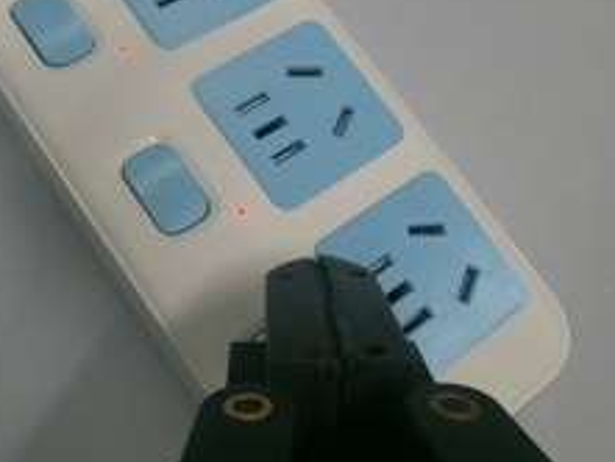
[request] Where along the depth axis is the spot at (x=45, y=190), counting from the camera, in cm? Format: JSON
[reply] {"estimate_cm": 13.9}
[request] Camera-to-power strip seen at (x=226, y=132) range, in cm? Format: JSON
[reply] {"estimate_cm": 12.4}
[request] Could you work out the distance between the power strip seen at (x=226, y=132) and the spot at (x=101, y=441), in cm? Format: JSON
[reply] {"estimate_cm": 7.1}
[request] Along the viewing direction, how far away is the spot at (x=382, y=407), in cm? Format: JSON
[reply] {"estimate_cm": 7.5}
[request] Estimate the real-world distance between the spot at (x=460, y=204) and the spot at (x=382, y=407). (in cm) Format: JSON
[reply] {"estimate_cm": 6.6}
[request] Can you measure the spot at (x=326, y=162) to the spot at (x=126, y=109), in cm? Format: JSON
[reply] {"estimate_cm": 4.2}
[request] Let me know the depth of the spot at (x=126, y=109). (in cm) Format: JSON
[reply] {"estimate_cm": 12.2}
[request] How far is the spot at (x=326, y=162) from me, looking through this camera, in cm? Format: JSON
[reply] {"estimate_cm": 12.7}
